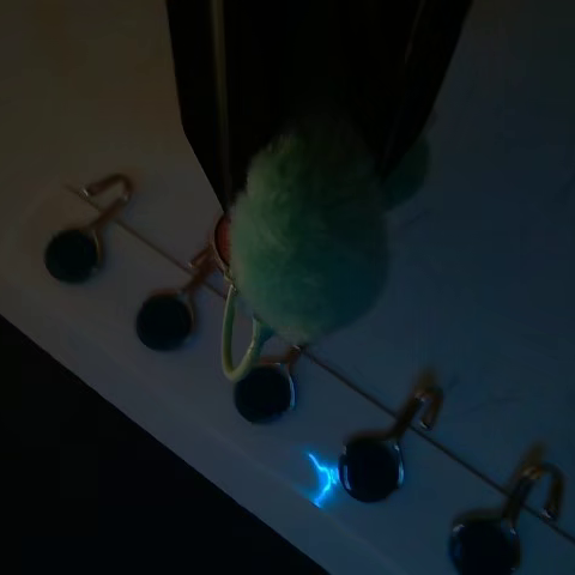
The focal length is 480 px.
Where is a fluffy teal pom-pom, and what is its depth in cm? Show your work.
Pixel: (308, 246)
Endpoints: (293, 128), (319, 337)
Apparent span = sqrt((319 - 293)^2 + (337 - 128)^2) = 211 px
True span ≈ 3.1 cm
Depth = focal length * true span / apparent span = 480 * 3.1 / 211 = 7.1 cm
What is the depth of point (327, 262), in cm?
6.9
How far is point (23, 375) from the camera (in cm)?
22.2
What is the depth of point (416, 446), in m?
0.18
